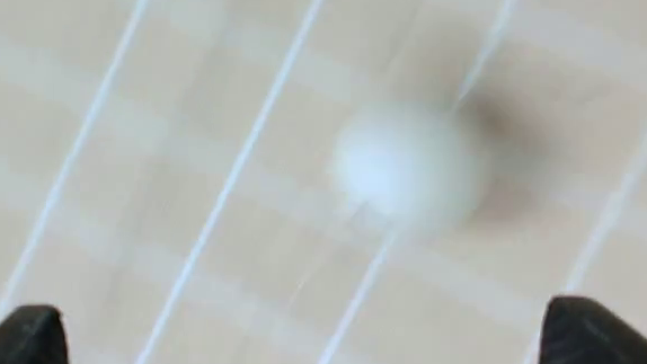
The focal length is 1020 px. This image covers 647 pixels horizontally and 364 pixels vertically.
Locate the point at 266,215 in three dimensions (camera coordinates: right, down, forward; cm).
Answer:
(-1.6, 1.0, 29.2)

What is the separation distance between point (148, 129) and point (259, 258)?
4.9 centimetres

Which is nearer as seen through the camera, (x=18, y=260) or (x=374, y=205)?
(x=374, y=205)

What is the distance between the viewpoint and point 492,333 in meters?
0.287

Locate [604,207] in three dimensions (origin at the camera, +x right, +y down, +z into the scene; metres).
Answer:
(0.074, 0.007, 0.277)

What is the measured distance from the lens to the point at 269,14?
0.283 meters

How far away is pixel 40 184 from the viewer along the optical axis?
30.2cm

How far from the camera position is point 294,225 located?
291 millimetres

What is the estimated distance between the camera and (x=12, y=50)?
29.7 centimetres

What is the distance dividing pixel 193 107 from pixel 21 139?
54mm

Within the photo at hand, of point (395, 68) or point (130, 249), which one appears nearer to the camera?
point (395, 68)

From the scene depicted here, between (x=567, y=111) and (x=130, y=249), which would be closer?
(x=567, y=111)

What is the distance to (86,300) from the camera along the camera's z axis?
0.306 metres

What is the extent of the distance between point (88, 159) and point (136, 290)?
0.135 ft

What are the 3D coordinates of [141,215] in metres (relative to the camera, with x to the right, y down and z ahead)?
(-0.053, 0.010, 0.298)

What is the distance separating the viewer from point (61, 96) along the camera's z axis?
0.973 feet

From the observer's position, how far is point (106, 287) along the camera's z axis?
0.304 m

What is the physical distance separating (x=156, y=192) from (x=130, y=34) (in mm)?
47

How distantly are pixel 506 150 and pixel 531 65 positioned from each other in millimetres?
24

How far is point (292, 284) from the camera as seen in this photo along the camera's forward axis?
11.58 inches

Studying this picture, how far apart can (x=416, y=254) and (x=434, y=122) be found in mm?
37
